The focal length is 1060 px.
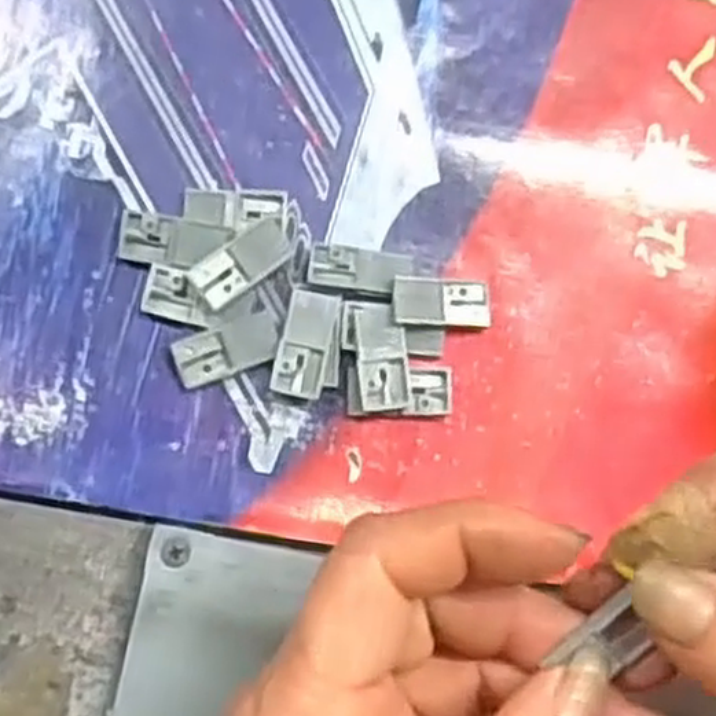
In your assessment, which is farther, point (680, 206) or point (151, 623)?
point (680, 206)

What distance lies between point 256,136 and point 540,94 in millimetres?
82

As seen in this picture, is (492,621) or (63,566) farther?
(63,566)

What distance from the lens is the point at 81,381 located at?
0.945 ft

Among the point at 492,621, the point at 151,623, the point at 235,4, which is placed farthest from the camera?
the point at 235,4

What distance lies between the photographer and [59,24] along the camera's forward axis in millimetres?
299

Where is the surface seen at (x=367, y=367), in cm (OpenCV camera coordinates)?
(0.3, 0.3, 28.5)

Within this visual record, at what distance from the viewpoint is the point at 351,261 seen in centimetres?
29.1

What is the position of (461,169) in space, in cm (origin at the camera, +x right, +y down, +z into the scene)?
(2.9, -5.3, 30.2)

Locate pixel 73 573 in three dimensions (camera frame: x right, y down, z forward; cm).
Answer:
(-7.5, 5.7, 28.5)

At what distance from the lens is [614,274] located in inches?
11.86

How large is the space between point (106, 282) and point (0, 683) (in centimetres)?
10.9

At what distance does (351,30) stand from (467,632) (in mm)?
174

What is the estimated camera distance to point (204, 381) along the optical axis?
0.29 metres

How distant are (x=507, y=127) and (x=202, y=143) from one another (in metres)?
0.09

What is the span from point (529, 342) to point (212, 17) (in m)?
0.13

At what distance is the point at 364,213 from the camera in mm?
298

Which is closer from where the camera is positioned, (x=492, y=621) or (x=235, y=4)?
(x=492, y=621)

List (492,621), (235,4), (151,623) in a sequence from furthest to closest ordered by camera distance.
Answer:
(235,4)
(151,623)
(492,621)

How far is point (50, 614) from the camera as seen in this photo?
28.4 cm

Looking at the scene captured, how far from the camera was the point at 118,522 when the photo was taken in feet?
0.94

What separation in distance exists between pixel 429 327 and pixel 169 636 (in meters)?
0.11

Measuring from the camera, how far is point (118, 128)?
0.30 meters
